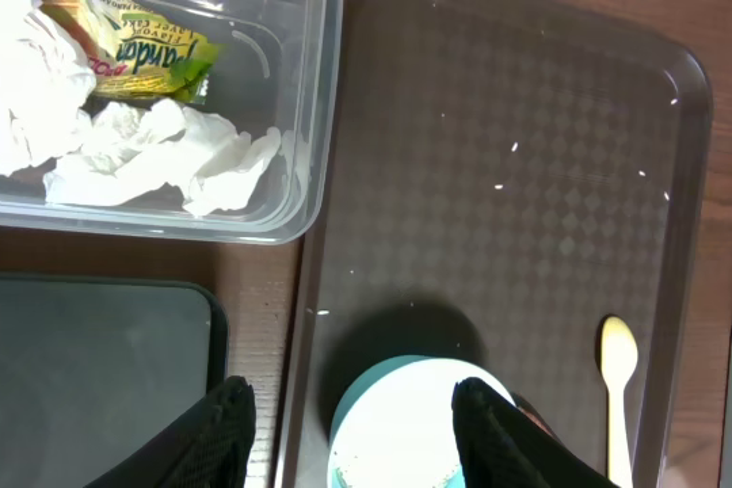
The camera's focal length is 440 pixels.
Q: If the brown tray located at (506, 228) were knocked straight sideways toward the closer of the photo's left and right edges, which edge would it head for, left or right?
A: right
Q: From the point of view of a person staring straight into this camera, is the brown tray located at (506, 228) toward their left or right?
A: left
